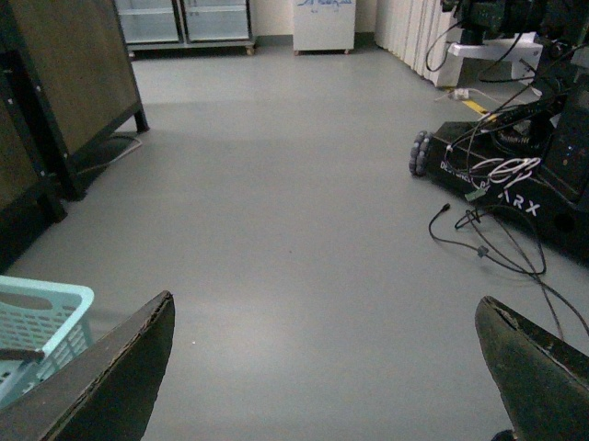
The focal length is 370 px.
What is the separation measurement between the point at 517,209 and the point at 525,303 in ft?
0.962

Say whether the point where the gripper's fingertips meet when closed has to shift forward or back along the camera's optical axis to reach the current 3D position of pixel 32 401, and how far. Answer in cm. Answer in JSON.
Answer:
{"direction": "back", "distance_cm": 3.8}

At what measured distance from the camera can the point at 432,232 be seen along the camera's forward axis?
40.64 inches

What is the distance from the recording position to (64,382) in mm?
66

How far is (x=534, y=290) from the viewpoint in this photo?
2.744 feet

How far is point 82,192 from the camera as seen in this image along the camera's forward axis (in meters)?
1.230

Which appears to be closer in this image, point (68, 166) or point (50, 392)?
point (50, 392)

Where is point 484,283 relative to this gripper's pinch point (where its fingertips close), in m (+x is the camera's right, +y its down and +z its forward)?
(0.441, 0.116, 0.761)

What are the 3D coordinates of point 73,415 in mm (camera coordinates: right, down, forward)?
(-37, 32, 61)

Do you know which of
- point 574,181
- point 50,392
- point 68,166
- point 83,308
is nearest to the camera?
point 50,392

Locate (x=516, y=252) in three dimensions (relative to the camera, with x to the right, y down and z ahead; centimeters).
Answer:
(57.6, 7.1, 94.4)

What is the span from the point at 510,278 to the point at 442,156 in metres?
0.449

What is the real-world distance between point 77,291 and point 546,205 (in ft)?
3.411

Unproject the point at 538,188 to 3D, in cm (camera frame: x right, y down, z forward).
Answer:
(61.8, -9.2, 92.0)

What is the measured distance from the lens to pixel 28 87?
1007 mm

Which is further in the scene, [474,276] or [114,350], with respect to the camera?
[474,276]

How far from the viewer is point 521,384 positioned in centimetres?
8.2

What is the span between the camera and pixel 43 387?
66 mm

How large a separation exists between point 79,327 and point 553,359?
0.599 metres

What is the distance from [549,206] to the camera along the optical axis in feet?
2.966

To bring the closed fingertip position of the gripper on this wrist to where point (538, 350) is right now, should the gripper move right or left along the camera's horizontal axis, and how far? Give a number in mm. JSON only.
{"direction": "right", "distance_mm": 44}

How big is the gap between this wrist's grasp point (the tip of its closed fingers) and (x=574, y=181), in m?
0.932

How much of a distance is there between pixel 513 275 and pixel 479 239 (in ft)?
0.494

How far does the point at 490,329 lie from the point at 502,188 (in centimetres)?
106.2

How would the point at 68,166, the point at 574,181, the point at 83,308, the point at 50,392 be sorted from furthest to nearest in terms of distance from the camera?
the point at 68,166, the point at 574,181, the point at 83,308, the point at 50,392

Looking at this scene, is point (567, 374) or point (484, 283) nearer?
point (567, 374)

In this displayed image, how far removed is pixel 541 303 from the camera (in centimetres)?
80.2
